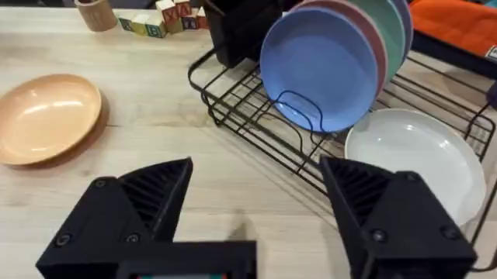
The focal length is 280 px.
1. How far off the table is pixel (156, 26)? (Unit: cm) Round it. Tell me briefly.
Its height is 3 centimetres.
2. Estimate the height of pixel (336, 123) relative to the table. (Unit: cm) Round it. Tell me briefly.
It's 4 centimetres up.
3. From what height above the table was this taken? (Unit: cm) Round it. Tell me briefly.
It's 38 centimetres up.
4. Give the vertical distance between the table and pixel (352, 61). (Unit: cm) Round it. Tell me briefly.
Its height is 12 centimetres.
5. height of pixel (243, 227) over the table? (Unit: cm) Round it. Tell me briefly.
Its height is 0 centimetres.
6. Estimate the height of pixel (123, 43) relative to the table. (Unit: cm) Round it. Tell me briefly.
It's 0 centimetres up.
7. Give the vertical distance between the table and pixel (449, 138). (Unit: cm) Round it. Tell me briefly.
Its height is 3 centimetres.
